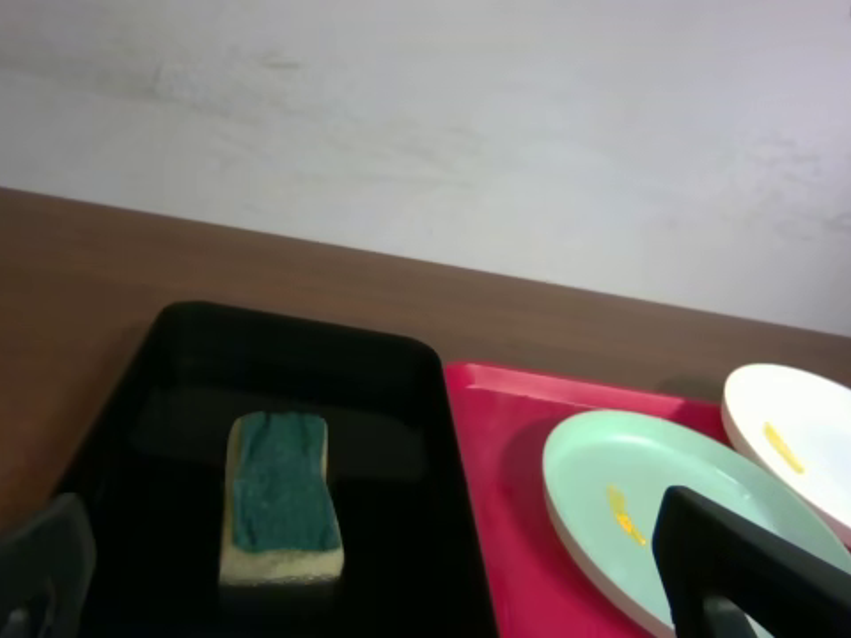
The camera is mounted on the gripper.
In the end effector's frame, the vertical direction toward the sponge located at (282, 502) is down.
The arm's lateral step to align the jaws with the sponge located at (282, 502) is 2 inches to the left.
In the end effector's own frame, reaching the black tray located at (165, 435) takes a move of 5 inches to the left, 5 inches down and 8 inches forward.
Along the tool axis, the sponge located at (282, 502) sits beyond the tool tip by 5 inches.
